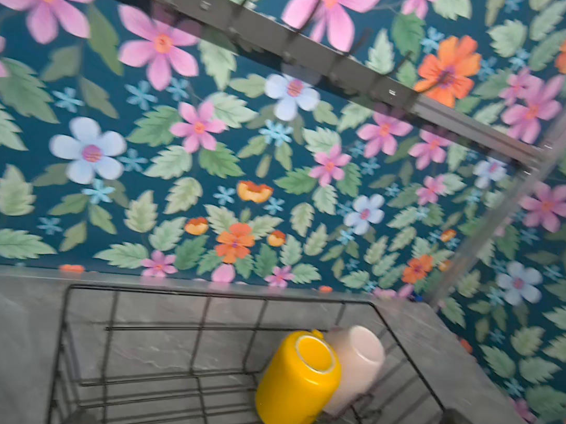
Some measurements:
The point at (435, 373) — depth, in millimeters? 681 mm
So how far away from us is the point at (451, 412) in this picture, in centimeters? 8.9 cm
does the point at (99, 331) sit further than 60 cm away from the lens no
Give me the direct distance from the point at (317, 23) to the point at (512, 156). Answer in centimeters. 50.9 cm
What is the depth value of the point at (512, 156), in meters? 0.738 m
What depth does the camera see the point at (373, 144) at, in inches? 24.9 in
